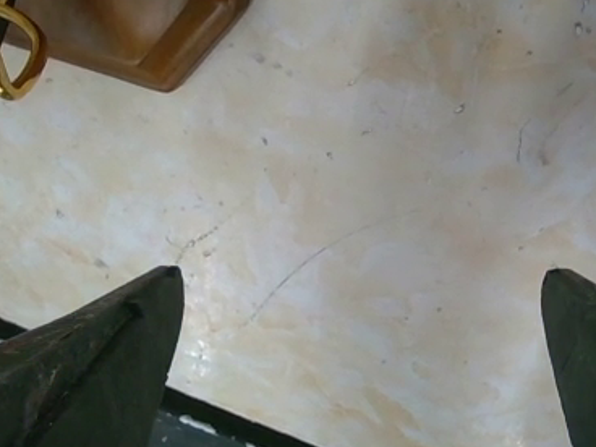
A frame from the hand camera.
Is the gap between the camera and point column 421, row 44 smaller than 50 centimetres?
yes
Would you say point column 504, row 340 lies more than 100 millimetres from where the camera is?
yes
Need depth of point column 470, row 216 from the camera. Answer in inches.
8.3 inches
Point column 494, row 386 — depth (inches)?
9.7 inches
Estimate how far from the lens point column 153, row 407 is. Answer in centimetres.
13.7 centimetres
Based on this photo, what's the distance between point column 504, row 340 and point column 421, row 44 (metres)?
0.115 metres
